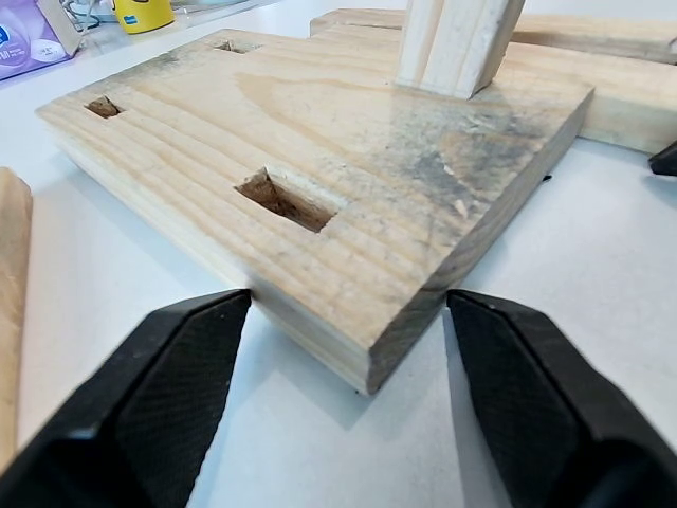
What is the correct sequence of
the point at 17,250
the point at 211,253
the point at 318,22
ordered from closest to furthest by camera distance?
the point at 211,253 → the point at 17,250 → the point at 318,22

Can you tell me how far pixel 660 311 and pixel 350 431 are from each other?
3.83 inches

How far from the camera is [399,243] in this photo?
0.081m

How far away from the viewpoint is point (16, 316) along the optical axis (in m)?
0.120

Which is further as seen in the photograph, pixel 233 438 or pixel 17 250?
pixel 17 250

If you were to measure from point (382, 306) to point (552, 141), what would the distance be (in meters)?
0.088

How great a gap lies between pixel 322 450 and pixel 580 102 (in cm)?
14.9

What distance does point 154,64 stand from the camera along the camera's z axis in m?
0.189

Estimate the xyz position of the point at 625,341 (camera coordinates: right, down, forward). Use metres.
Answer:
(0.079, 0.018, 0.090)

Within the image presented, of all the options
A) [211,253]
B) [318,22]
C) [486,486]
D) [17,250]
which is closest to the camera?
[486,486]

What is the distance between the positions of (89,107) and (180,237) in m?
0.107

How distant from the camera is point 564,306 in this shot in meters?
0.100

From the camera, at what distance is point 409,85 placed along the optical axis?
0.133m

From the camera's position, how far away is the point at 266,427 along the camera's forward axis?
0.090 meters

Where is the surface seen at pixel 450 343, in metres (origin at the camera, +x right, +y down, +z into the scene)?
(0.032, 0.020, 0.097)

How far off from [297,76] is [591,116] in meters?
0.135

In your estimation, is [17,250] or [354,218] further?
[17,250]

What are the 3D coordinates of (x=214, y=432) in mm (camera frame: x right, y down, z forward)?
(-30, 36, 74)

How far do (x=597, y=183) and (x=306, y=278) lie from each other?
0.132m

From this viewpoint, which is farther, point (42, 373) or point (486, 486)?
point (42, 373)

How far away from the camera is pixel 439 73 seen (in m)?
0.124

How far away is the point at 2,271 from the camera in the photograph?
0.411 feet

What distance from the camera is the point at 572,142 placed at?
142mm
